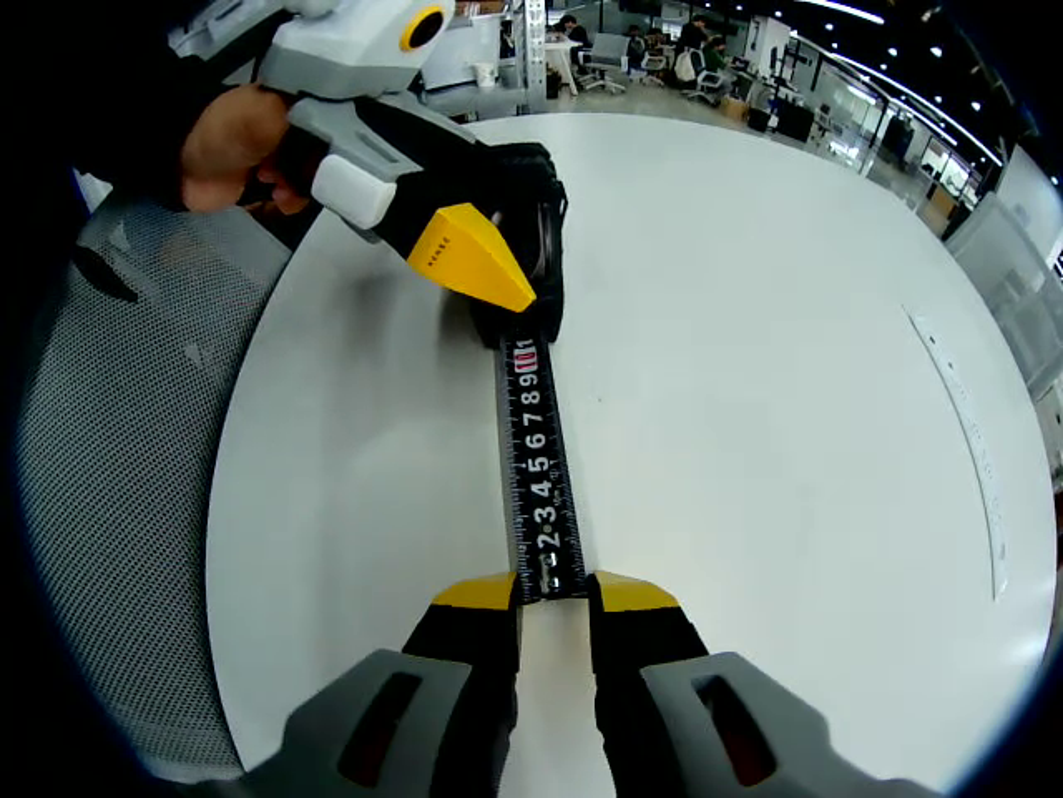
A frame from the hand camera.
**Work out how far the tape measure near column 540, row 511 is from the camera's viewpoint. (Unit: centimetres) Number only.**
12.7

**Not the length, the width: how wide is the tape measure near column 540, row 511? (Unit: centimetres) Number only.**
2.4

